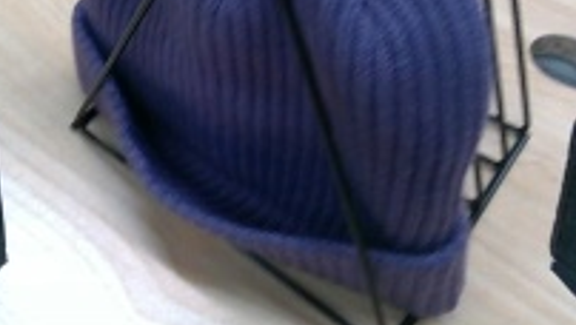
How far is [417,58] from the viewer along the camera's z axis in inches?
7.27

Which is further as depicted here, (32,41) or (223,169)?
(32,41)

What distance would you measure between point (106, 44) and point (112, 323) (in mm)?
123

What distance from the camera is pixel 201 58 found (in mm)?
222

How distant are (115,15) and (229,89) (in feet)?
0.23

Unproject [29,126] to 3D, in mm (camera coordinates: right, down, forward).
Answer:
(-138, -19, 318)

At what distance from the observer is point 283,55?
0.21 m

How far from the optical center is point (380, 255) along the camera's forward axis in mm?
237

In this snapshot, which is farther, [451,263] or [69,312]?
[69,312]

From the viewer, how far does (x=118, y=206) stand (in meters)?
0.30

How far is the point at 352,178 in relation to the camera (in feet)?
0.74

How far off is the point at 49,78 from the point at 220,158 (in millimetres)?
131

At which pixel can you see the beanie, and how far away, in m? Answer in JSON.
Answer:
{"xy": [357, 44], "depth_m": 0.184}

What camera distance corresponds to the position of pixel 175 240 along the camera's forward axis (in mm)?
290

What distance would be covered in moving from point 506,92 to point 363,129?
8.15 inches

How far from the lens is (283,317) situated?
0.28 m

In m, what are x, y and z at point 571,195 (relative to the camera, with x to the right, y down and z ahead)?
(0.039, 0.004, 0.090)

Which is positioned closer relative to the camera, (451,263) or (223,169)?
(451,263)
